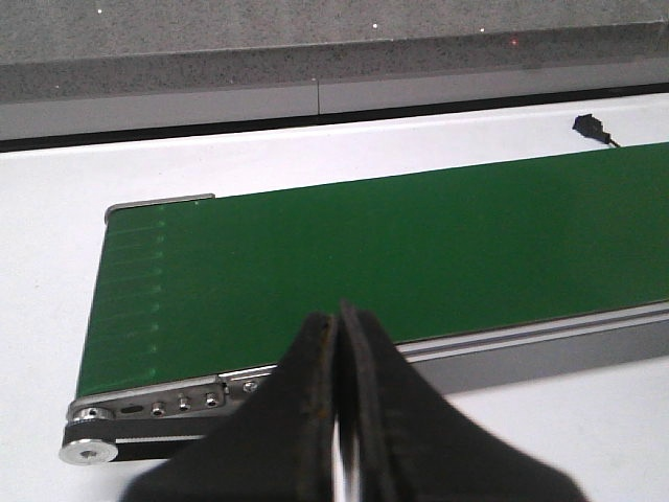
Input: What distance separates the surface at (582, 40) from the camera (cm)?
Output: 54.8
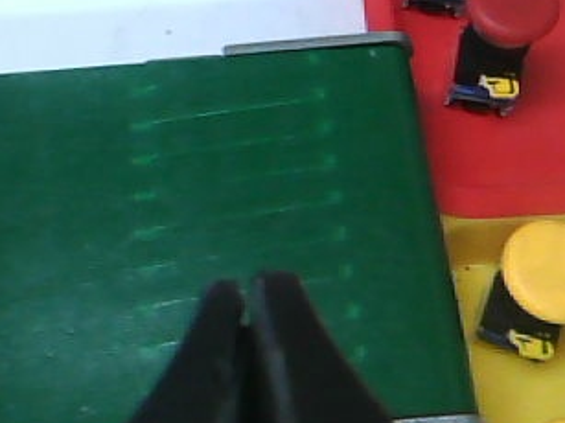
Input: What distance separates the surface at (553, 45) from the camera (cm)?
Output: 45.1
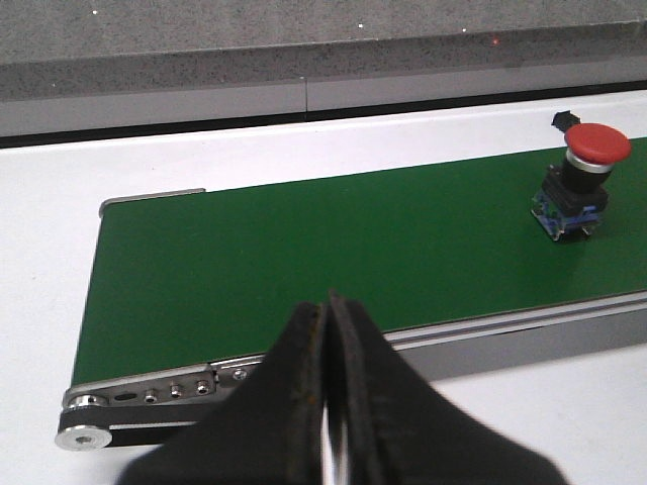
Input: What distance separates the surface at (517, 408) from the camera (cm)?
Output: 33.6
